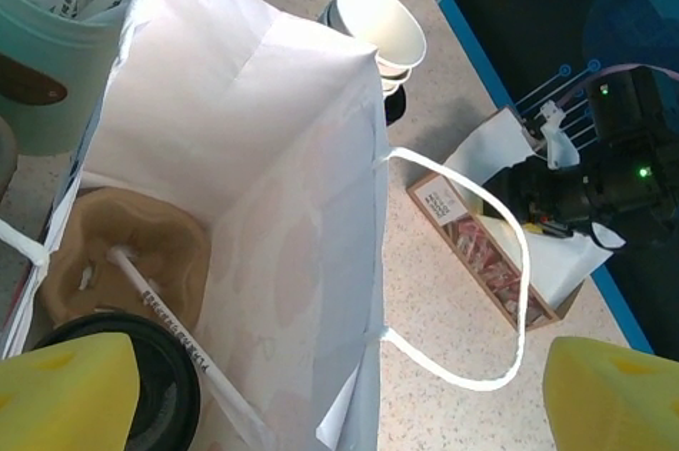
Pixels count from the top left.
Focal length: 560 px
(1) Is the takeout coffee @ (169, 401) less than 30 centimeters away from the gripper tips or not? Reply YES or NO.
Solution: YES
(2) how far is the cardboard carrier @ (146, 246) off the gripper centerline, left or right? Answer in a sentence.
Solution: With respect to the gripper tips, the lateral displacement of the cardboard carrier @ (146, 246) is 15 centimeters to the left.
(3) how far forward along the gripper's axis is the cardboard carrier @ (146, 246) relative to the finger tips
Answer in a sentence.
Solution: The approach depth from the fingertips to the cardboard carrier @ (146, 246) is about 28 centimeters.
